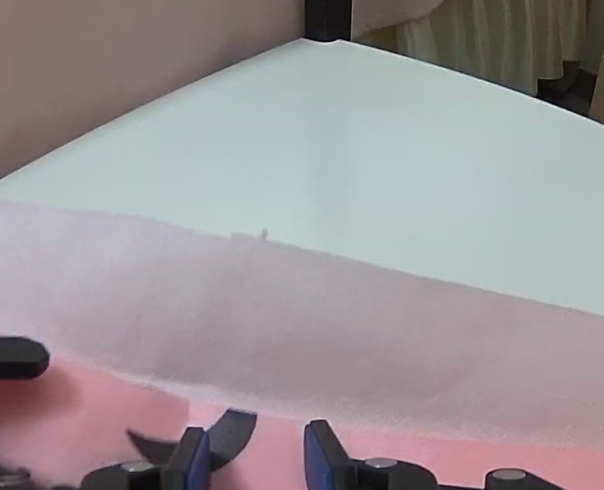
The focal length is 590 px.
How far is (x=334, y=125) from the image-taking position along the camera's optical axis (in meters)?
0.343

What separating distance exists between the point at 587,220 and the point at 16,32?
0.327m

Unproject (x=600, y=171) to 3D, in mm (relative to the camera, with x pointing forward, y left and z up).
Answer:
(307, -172, 45)

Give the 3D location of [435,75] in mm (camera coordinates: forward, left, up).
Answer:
(397, -94, 120)

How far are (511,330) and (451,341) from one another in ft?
0.071

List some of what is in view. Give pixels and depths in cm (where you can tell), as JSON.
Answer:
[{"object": "white table", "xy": [402, 171], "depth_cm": 30.5}, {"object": "pink shopping bag", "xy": [588, 489]}]

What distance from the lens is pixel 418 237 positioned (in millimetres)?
263

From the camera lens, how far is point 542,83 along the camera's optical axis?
898mm

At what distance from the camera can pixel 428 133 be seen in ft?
1.098

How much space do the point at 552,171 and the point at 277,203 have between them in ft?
0.504

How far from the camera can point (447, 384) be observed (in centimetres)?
17.5

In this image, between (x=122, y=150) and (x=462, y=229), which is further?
(x=122, y=150)

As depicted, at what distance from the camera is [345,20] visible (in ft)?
1.497

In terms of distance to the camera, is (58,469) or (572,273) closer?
(58,469)

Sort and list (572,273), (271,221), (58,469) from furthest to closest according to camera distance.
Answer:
(271,221) > (572,273) > (58,469)

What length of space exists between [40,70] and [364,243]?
218 mm

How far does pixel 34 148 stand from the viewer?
33.4cm

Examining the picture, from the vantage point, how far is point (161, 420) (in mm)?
166
